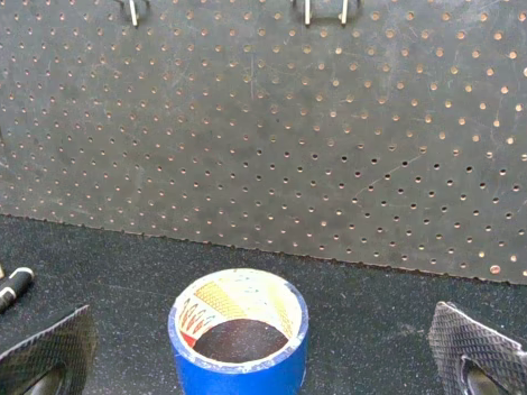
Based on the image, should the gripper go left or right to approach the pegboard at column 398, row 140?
right
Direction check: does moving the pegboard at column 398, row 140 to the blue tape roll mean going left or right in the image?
left
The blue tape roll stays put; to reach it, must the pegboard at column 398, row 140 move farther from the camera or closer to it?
closer
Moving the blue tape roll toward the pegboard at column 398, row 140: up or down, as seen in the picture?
up
